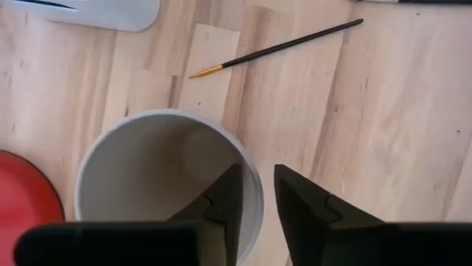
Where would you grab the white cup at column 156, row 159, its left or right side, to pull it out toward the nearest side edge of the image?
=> left
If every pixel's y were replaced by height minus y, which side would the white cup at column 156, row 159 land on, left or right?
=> left
